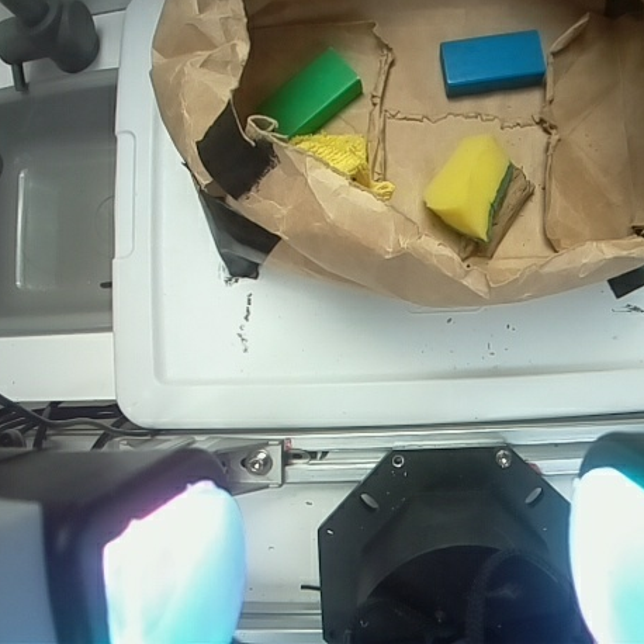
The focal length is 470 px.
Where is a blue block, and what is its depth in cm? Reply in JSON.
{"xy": [492, 63], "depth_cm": 27.6}
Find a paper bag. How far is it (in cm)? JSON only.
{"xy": [312, 238], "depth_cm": 17.8}
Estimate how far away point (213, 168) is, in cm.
17.1
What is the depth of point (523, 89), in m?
0.289
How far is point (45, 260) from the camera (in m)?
0.317
